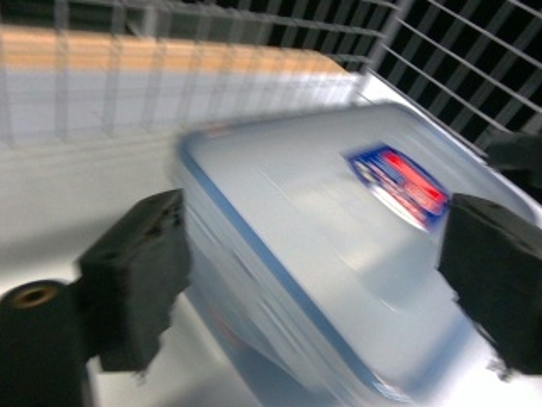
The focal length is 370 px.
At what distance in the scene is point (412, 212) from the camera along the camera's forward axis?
163 mm

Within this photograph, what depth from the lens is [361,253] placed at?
0.133m

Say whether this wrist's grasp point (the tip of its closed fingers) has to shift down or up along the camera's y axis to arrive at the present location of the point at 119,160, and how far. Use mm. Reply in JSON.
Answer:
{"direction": "up", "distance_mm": 33}

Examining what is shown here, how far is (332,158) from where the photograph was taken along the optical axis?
0.559 feet

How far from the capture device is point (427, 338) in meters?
0.117

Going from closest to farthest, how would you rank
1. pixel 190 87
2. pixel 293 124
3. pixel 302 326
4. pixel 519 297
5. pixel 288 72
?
pixel 519 297 < pixel 302 326 < pixel 293 124 < pixel 190 87 < pixel 288 72

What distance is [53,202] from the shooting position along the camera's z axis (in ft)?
0.586

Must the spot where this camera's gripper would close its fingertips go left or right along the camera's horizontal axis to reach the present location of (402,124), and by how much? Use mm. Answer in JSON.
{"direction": "right", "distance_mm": 69}

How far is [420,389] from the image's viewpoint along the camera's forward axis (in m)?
0.102

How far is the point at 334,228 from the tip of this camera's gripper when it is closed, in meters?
0.027

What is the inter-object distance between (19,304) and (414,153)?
195mm

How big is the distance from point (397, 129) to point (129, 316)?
0.192 m

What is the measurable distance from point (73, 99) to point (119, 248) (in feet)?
0.691

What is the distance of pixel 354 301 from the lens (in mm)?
117

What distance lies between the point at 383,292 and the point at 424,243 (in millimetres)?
39

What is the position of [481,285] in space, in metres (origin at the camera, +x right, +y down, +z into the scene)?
(0.047, 0.018, 0.081)

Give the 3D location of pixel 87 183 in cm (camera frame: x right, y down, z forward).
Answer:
(-9.6, -1.0, 19.4)

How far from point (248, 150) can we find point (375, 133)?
0.290 ft

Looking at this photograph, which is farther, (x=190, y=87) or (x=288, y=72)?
(x=288, y=72)

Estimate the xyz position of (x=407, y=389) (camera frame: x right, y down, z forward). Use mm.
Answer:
(38, 52, 101)

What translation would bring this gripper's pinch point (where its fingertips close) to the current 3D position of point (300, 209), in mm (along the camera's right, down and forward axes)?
(-2, -5, 24)

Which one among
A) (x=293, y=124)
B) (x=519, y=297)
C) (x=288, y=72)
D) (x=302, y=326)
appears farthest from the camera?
(x=288, y=72)

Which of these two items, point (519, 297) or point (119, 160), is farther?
point (119, 160)

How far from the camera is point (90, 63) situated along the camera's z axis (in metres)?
0.285

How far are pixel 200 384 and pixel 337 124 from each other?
0.139 meters

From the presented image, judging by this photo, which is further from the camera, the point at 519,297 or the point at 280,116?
the point at 280,116

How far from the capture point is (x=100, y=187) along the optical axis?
7.72 inches
